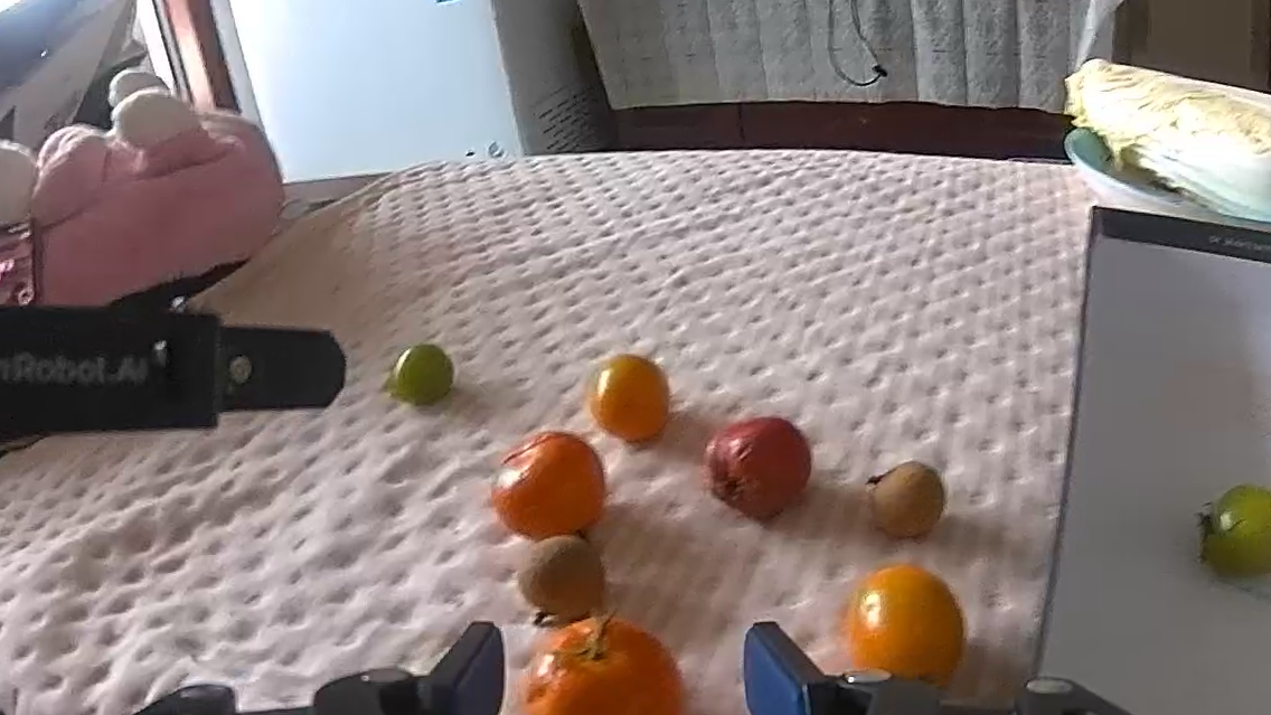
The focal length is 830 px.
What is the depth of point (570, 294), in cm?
44.5
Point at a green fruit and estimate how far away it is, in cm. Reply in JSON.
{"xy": [1246, 529], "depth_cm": 19.4}
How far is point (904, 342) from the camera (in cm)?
35.4
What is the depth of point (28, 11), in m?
0.953
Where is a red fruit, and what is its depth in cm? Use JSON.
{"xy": [755, 463], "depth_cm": 26.3}
